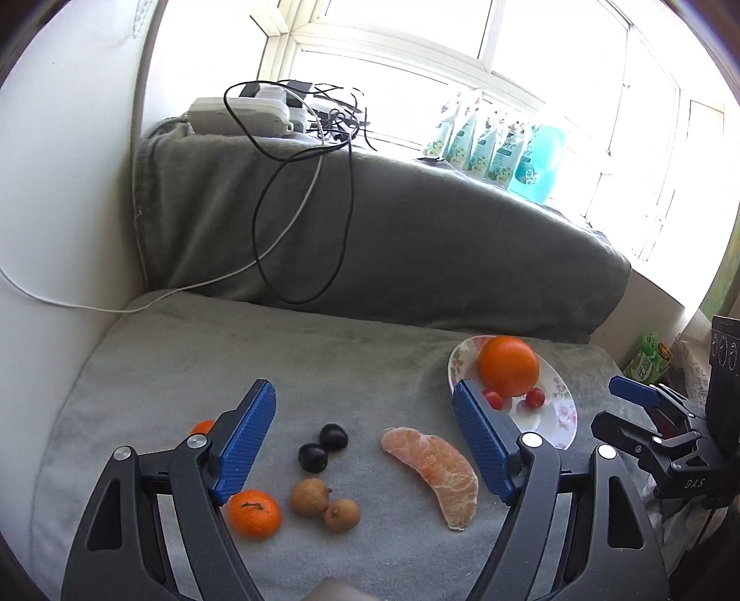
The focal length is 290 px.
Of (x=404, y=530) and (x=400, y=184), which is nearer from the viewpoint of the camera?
(x=404, y=530)

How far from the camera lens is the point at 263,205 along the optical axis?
0.913 feet

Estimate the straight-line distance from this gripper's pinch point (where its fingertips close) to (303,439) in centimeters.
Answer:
12.3

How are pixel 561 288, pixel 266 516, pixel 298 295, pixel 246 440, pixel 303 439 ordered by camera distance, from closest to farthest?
pixel 246 440
pixel 266 516
pixel 303 439
pixel 298 295
pixel 561 288

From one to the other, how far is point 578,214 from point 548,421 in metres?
1.403

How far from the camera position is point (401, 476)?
8.04 inches

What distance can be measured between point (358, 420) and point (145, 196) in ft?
1.093

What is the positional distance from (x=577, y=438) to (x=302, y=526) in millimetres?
328

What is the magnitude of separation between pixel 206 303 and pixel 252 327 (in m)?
0.071

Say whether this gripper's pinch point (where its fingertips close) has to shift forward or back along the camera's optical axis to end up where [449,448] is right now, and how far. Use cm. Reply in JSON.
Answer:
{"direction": "forward", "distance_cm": 7.7}

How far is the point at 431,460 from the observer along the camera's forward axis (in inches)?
7.96

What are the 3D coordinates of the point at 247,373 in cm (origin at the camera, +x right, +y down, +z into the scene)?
(-11.2, 6.3, 25.0)

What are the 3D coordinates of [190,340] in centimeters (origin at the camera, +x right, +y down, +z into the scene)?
(-18.5, 3.4, 26.0)

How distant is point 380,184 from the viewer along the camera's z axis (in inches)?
11.02

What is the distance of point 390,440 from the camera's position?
22.1 cm

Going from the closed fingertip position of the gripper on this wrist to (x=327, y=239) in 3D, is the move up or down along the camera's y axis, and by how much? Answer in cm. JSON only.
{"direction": "up", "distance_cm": 11.1}

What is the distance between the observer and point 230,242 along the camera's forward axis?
29.8 cm

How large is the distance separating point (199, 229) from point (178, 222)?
2.9cm

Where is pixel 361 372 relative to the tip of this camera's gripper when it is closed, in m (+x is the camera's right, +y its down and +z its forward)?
(-0.003, 0.032, 0.157)

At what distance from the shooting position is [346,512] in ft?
0.511

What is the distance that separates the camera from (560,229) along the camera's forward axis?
329mm

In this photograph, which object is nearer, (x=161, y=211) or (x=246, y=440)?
(x=246, y=440)

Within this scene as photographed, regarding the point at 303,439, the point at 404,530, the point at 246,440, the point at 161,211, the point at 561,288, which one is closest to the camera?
the point at 246,440

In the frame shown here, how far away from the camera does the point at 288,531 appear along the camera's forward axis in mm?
148

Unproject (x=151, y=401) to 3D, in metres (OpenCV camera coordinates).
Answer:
(-0.189, 0.084, 0.191)

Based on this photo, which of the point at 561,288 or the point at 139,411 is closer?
the point at 139,411

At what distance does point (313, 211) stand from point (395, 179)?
94mm
